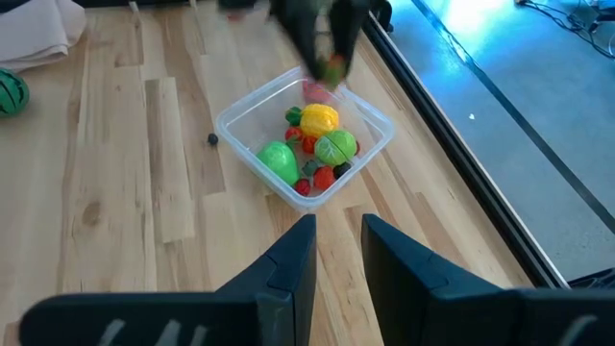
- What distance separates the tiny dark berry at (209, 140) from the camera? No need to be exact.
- 17 in.
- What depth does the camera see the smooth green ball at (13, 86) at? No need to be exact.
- 16 in.
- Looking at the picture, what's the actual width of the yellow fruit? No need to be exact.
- 2 in.
